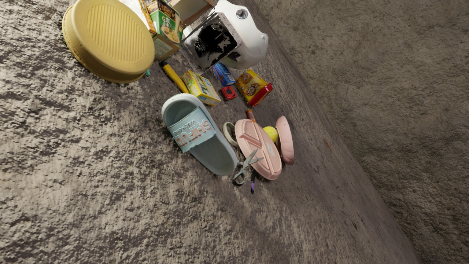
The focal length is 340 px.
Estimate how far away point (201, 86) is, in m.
0.987
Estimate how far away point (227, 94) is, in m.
1.188
